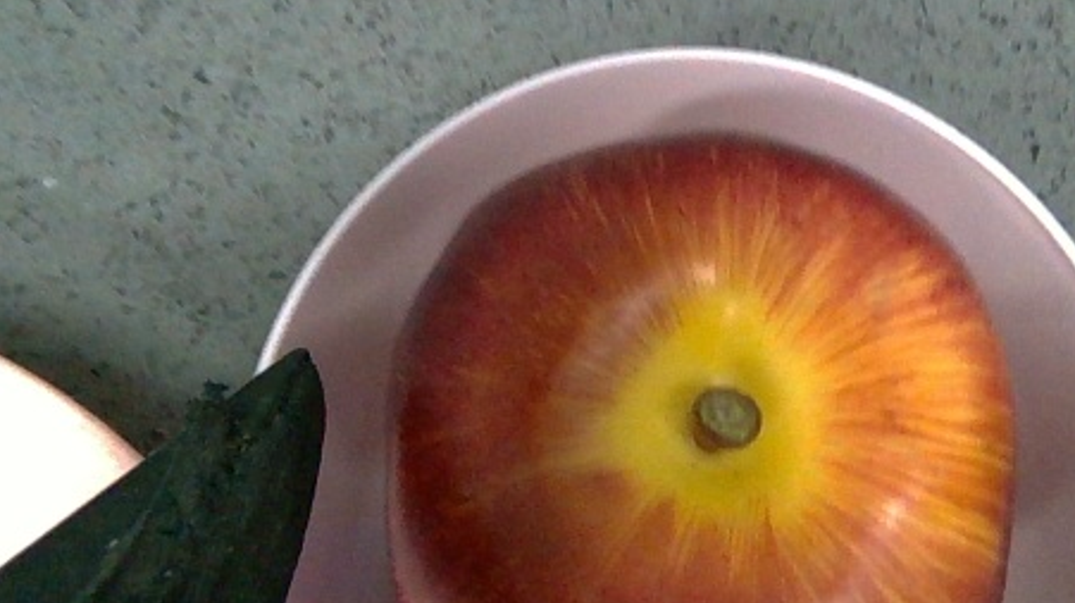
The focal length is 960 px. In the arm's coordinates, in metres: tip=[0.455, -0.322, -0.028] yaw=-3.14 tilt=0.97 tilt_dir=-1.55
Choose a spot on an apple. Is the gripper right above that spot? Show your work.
Apple: pixel (706, 446)
Spot straight below the gripper: (718, 390)
Error right in the image ≈ -0.003 m
Error up in the image ≈ -0.008 m
Image right, in the arm's axes = (cos(yaw), sin(yaw)) = (cos(-3.14), sin(-3.14)) = (-1.000, -0.002)
Image up, in the arm's axes = (-sin(yaw), cos(yaw)) = (0.002, -1.000)
Move = error right · image right + error up · image up = -0.003 · (-1.000, -0.002) + (-0.008) · (0.002, -1.000) = (0.003, 0.008) m
New position = tip + move = (0.455, -0.322) + (0.003, 0.008) = (0.458, -0.314) m
Length of the move = √(0.003² + 0.008²) = 0.009 m
Lined up (within 0.02 m)? 0.009 < 0.02, so yes
